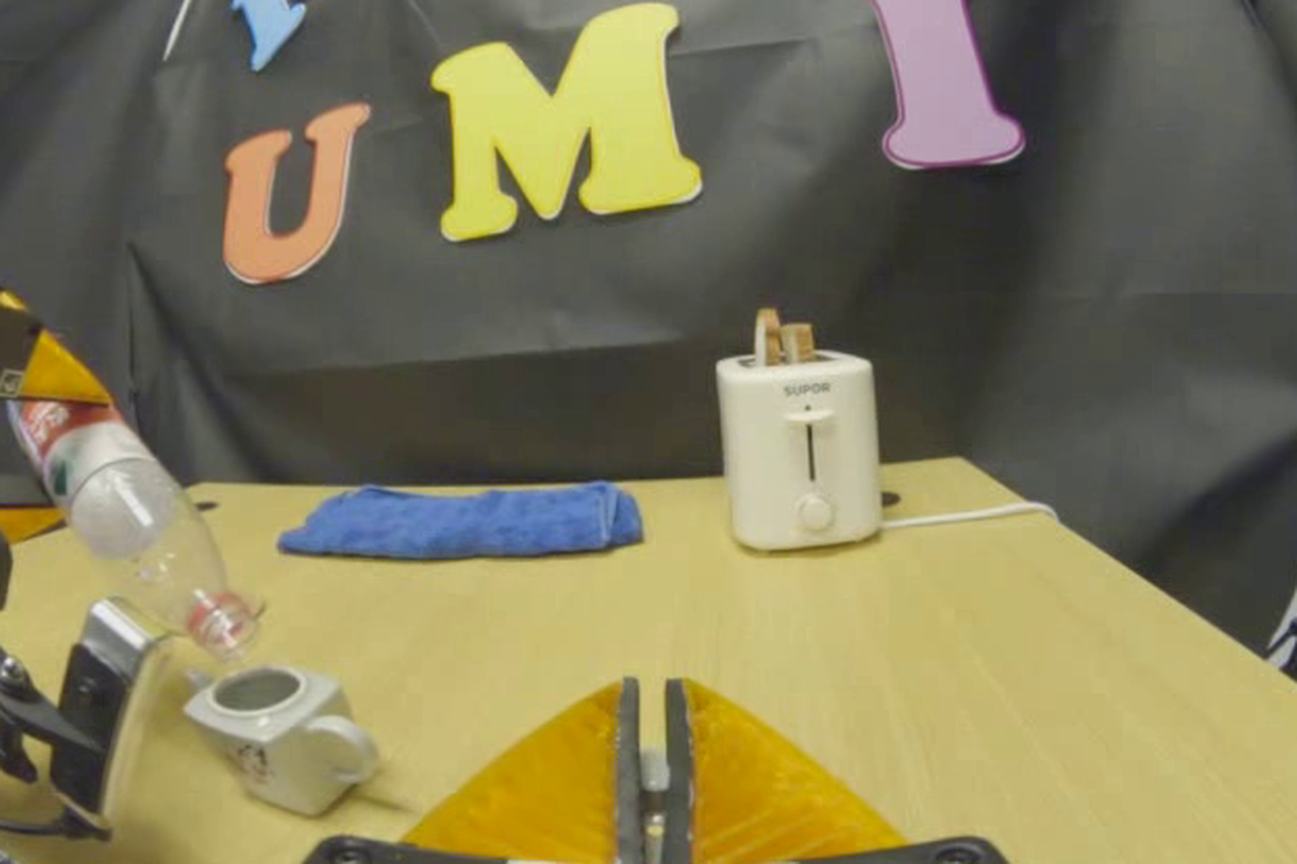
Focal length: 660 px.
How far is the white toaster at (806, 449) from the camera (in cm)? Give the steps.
Real size ≈ 11.7 cm
Opposite edges: (724, 455), (876, 444)
Size in pixels = √((876 - 724)² + (455 - 444)²) = 152 px
Depth = focal length × real size / size in pixels = 660 × 11.7 / 152 = 50.8 cm
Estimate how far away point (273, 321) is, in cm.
86.9
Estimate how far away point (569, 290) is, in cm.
75.6
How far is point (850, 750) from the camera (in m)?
0.232
